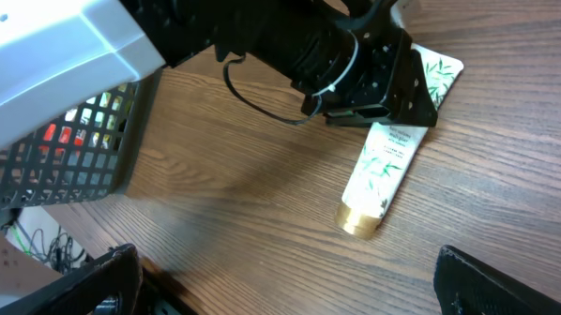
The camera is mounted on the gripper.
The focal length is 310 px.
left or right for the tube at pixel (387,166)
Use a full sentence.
Horizontally, the tube at pixel (387,166) is offset from the gripper to the right.

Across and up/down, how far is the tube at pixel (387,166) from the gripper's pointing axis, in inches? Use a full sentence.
The alignment correction needed for the tube at pixel (387,166) in the gripper frame is 4.2 inches right and 3.1 inches down.

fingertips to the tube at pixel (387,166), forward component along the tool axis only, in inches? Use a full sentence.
In the pointing direction, the distance still to close between the jaws and the tube at pixel (387,166) is 8.6 inches.

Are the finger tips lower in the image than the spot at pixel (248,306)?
No.

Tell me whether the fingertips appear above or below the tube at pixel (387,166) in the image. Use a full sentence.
The fingertips appear below the tube at pixel (387,166) in the image.

